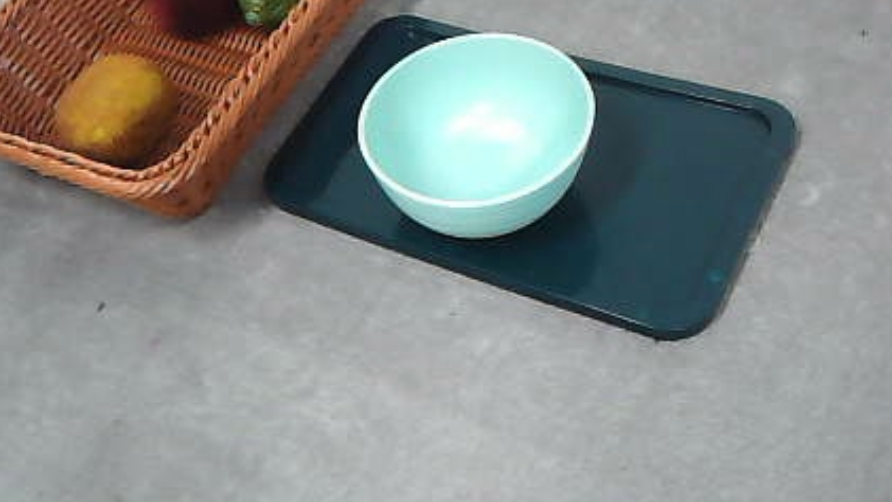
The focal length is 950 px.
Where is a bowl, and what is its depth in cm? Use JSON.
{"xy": [477, 134], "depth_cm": 53.2}
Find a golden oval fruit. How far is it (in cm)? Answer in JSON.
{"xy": [115, 109], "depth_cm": 54.4}
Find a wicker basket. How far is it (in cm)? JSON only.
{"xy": [37, 43], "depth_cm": 59.6}
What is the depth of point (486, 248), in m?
0.509
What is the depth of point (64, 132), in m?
0.552
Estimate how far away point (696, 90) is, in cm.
54.0
